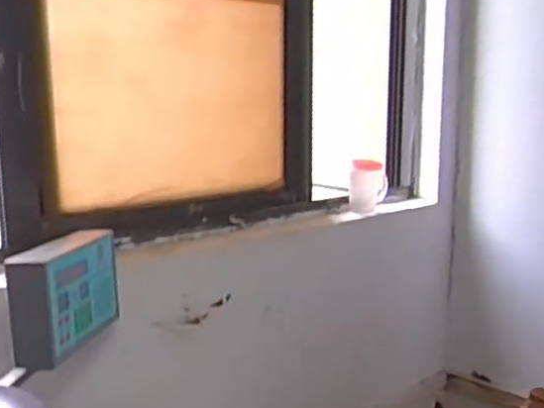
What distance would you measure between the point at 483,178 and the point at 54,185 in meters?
1.114

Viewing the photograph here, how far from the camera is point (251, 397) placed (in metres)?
1.396

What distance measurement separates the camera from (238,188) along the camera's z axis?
1349 millimetres

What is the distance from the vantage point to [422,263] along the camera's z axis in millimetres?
1703

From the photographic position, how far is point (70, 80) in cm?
115.8

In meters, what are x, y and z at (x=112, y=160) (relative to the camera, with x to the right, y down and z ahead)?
(-0.287, -0.077, 1.206)

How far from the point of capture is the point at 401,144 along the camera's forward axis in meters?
1.727

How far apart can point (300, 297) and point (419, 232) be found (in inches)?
15.15

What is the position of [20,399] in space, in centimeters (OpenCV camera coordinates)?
(-19.5, 15.2, 51.8)

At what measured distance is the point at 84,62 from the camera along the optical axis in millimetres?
1167

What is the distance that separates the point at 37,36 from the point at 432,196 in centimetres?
100.6

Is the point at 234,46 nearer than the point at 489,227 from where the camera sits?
Yes

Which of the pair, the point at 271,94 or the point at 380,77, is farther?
the point at 380,77

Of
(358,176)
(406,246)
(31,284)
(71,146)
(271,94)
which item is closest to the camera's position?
(31,284)

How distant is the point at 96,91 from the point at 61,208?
0.701 feet

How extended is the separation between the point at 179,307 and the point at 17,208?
0.335 m

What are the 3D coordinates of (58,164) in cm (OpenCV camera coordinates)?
(-37.0, -6.8, 116.6)

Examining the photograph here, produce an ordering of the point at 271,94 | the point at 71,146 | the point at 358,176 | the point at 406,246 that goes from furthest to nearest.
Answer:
the point at 406,246, the point at 358,176, the point at 271,94, the point at 71,146

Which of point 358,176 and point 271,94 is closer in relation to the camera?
point 271,94

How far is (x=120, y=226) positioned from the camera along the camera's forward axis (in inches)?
48.60

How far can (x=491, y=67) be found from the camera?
1.776 metres

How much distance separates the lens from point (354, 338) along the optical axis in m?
1.643

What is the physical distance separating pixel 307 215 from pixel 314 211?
0.031m
